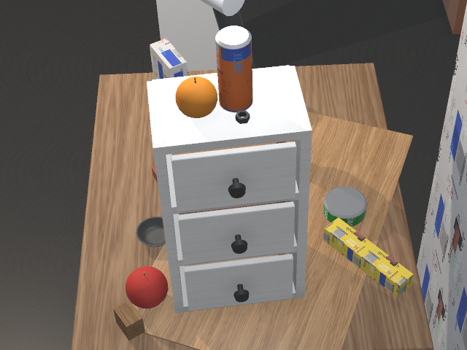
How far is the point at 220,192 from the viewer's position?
1450 millimetres

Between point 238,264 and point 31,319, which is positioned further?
point 31,319

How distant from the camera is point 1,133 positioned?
3360 millimetres

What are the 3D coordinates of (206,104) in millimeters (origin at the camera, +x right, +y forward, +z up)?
(-40, 1382, 106)

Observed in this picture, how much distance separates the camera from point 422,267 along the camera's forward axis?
269.2 cm

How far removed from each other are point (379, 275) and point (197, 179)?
0.471 meters

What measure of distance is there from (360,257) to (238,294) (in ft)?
0.868

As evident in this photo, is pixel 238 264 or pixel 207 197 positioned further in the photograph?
pixel 238 264

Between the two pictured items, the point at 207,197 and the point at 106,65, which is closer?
the point at 207,197

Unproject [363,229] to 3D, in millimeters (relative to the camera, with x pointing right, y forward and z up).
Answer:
(259, 1817, -108)

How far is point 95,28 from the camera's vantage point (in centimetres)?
376.4

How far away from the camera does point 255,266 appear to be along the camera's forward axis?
1.602 metres

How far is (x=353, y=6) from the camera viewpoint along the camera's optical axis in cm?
381.2

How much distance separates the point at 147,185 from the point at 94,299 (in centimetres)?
29.9

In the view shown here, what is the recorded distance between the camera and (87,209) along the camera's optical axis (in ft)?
6.164

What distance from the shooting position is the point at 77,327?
168.3cm

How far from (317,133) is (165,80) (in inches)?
23.86

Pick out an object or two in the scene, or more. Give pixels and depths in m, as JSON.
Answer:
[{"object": "box", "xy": [368, 257], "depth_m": 1.720}, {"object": "bowl", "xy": [151, 232], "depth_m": 1.824}]
